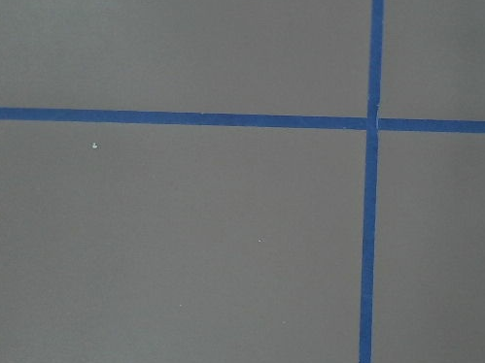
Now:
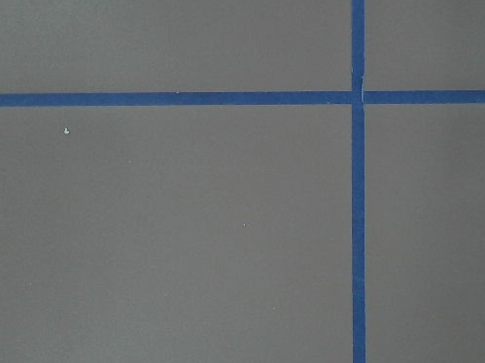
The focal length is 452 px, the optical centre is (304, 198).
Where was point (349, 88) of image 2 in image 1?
[365, 115]
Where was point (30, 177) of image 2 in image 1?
[59, 187]
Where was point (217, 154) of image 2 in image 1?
[237, 172]
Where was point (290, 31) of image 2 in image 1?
[311, 60]
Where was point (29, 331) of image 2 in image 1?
[50, 335]
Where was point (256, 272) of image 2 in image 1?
[269, 286]
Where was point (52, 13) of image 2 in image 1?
[88, 34]
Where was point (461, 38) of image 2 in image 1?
[471, 72]
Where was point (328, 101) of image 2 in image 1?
[344, 126]
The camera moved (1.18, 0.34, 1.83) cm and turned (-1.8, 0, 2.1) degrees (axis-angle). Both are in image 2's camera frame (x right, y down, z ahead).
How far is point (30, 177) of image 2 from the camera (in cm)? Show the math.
Same point in image 1: (59, 187)
Lens distortion: small
With the camera's turn undone = (59, 187) rotated by (1.8, 0, -2.1) degrees = (58, 182)
Shift in x = 58 − 30 = 28 px
Pixels from centre = 58 − 304 = -246 px
Depth = (focal length × move right − pixels from centre × move ahead) / shift = (452 × 1.18 − (-246) × 1.83) / 28 = (533.36 − (-450.18)) / 28 = 983.54 / 28 = 35.1 cm
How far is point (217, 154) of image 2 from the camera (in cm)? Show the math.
Same point in image 1: (237, 172)
Lens distortion: small
With the camera's turn undone = (237, 172) rotated by (1.8, 0, -2.1) degrees = (236, 160)
Shift in x = 236 − 217 = 19 px
Pixels from centre = 236 − 304 = -68 px
Depth = (focal length × move right − pixels from centre × move ahead) / shift = (452 × 1.18 − (-68) × 1.83) / 19 = (533.36 − (-124.44)) / 19 = 657.8 / 19 = 34.6 cm
